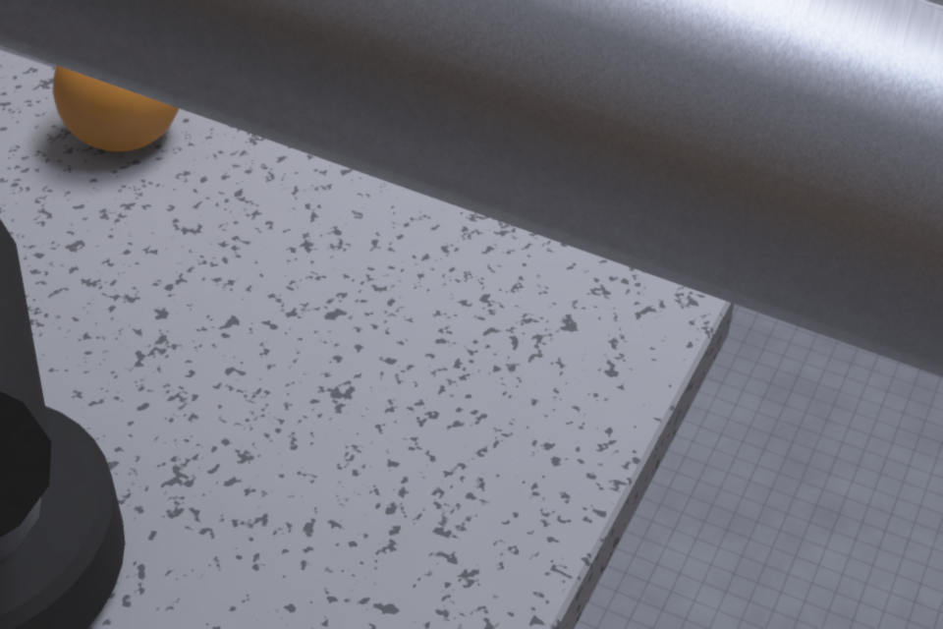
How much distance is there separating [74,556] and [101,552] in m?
0.013

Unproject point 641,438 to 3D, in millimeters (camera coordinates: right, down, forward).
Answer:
(68, 50, 582)

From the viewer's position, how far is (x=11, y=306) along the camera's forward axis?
456mm

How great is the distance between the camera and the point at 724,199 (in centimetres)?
26.1

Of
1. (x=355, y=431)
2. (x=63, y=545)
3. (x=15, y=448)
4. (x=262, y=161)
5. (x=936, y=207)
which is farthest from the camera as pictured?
(x=262, y=161)

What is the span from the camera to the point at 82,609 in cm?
50.2

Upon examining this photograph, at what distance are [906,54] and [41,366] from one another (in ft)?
1.439

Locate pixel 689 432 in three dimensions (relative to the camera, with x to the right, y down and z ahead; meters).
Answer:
(0.223, 0.121, 1.488)

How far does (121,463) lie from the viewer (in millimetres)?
569

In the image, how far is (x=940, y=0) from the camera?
2088mm

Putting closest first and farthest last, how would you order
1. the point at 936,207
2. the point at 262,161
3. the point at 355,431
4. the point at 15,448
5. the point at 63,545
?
1. the point at 936,207
2. the point at 15,448
3. the point at 63,545
4. the point at 355,431
5. the point at 262,161

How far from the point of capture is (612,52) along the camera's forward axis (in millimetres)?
259

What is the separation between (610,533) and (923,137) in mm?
326

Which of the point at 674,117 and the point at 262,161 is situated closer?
the point at 674,117

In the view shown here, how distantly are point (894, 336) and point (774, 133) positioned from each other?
0.046 metres

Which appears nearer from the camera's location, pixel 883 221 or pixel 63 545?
pixel 883 221

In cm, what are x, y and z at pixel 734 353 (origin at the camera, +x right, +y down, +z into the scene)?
(28.4, 4.2, 157.1)

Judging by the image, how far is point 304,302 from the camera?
2.086 ft

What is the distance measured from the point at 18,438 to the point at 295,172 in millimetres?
294

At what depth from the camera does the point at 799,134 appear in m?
0.255

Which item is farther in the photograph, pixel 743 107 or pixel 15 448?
pixel 15 448

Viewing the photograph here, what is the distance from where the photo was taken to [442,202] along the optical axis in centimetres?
68.6

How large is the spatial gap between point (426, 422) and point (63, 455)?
0.144 metres
